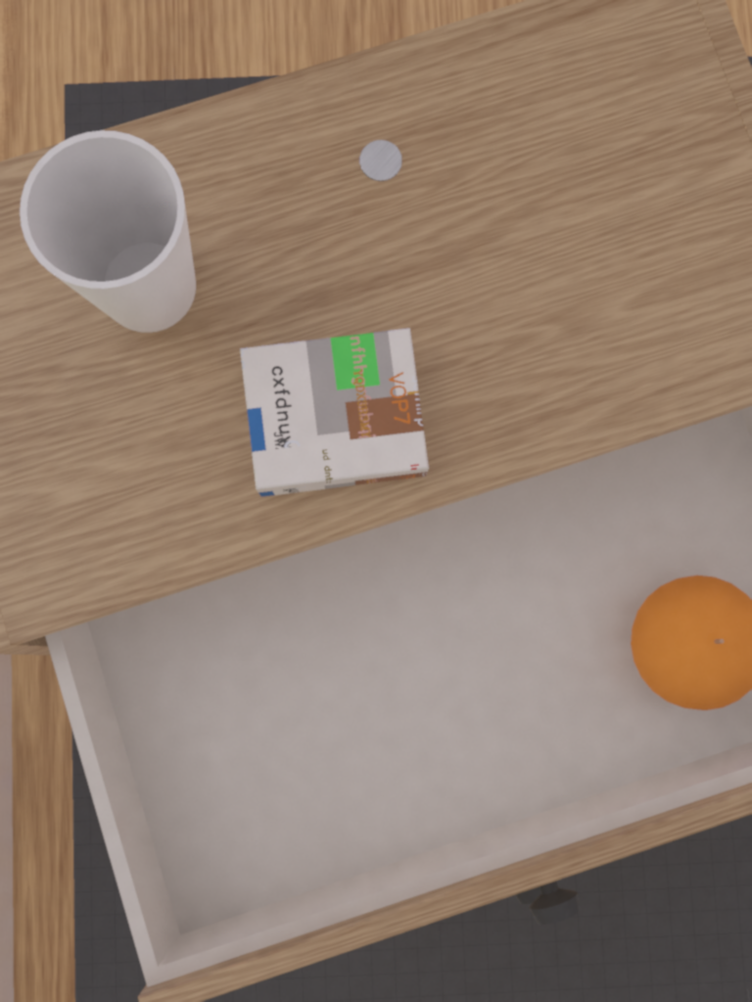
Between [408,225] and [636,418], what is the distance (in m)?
0.159

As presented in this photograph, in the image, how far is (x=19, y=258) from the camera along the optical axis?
2.139 ft

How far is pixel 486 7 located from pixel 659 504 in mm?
1472

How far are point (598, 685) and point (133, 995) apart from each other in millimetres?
664

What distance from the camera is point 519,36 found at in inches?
26.35

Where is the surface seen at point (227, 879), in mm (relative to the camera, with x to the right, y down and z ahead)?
(-87, 222, 718)

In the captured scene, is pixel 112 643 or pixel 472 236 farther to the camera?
pixel 112 643

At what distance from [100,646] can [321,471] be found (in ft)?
0.701

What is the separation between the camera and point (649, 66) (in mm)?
667

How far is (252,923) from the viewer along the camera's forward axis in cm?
67.5

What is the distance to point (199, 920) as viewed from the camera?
0.715 metres

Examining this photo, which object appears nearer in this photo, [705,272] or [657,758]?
[705,272]

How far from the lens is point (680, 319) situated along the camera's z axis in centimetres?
64.9

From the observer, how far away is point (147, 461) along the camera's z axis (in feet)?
2.094

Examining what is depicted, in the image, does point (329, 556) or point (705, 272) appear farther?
point (329, 556)

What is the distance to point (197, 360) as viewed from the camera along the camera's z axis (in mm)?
645

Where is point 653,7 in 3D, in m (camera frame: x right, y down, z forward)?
(0.152, -0.271, 0.672)
